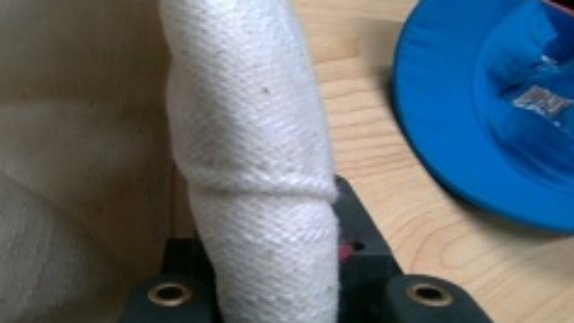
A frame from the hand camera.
Depth estimate for point (237, 76), please. Answer in mm. Just the number. -> 71
Depth estimate for point (567, 146), please. Answer in mm. Just the number. -> 300
Depth estimate for point (181, 316), please. Answer in mm. Just the number. -> 68
Depth estimate for point (300, 146), please. Answer in mm. Just the number. -> 76
Depth estimate for point (504, 309), please. Answer in mm. Just the number. -> 232
Depth estimate for point (519, 234), please. Answer in mm. Just the number. -> 278
depth of point (319, 265)
Answer in mm. Just the number. -> 75
I want to know how far point (319, 265) is from point (567, 146). Answer in mm. Just the number. -> 267
